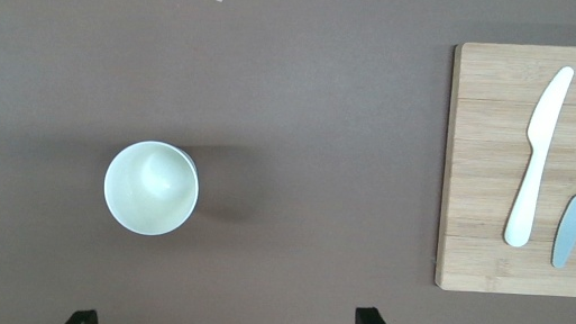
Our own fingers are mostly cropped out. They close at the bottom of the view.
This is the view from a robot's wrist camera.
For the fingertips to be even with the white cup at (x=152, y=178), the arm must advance 26 centimeters.
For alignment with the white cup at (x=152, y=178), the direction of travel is left.
